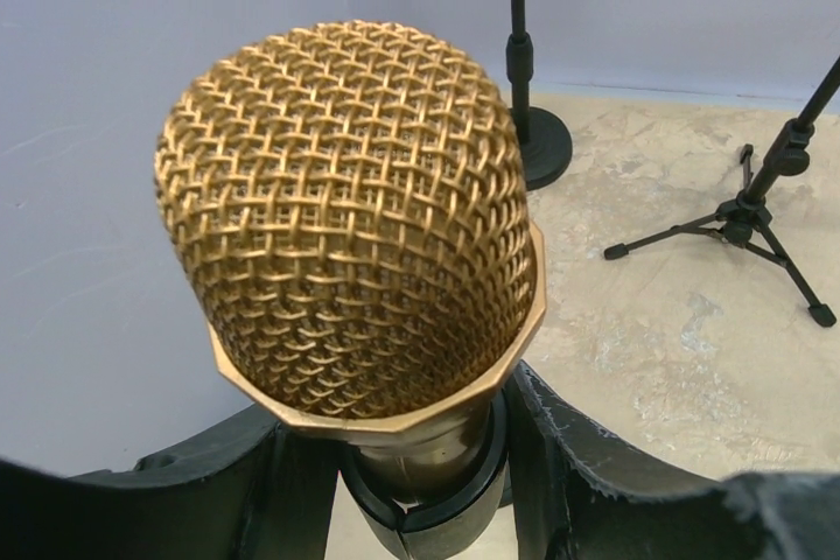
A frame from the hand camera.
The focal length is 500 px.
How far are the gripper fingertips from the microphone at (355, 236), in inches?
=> 3.6
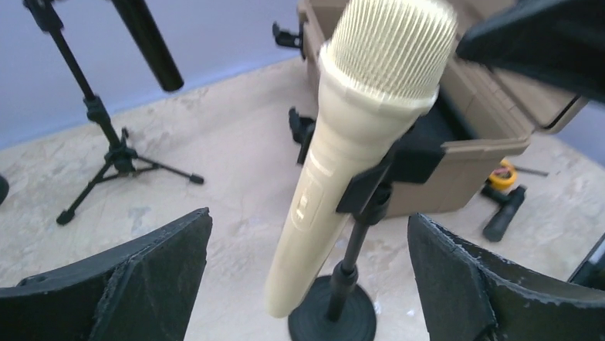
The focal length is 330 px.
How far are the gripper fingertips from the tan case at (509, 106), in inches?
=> 16.2
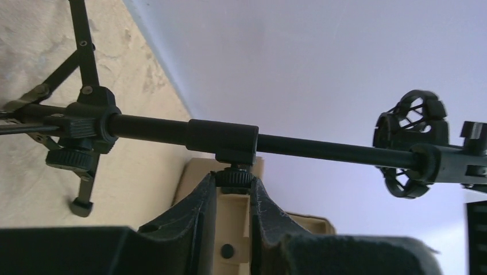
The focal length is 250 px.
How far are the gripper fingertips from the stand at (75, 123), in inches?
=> 3.5
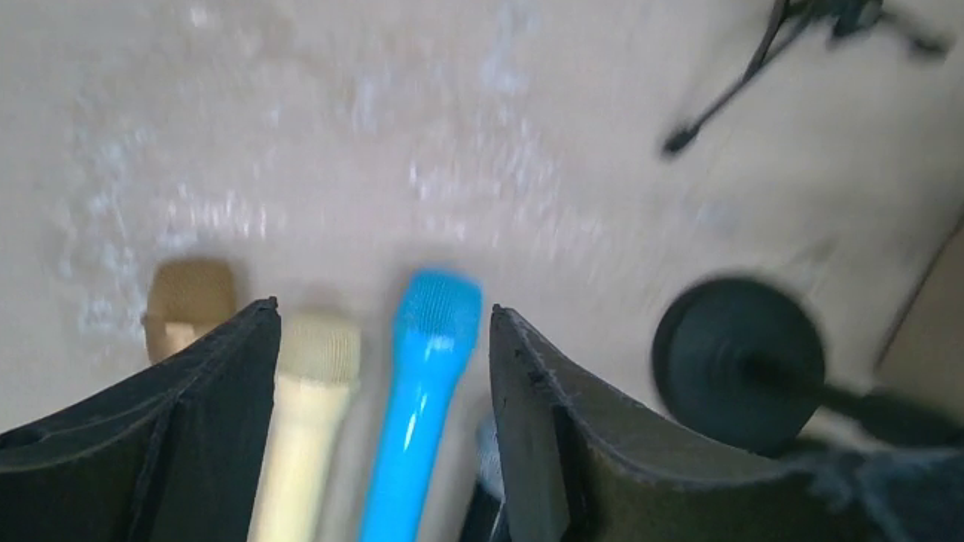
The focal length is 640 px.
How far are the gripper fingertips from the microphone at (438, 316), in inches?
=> 7.4
